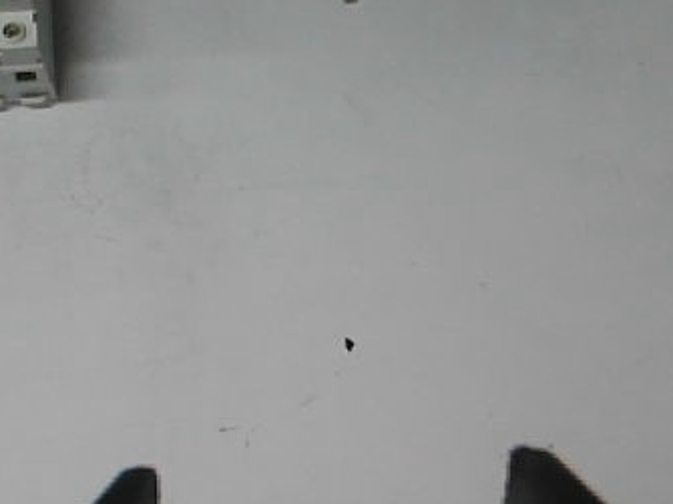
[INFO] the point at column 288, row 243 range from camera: 40.2 cm
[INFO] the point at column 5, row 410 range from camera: 36.7 cm
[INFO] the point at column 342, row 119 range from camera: 42.7 cm
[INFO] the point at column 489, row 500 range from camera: 36.6 cm
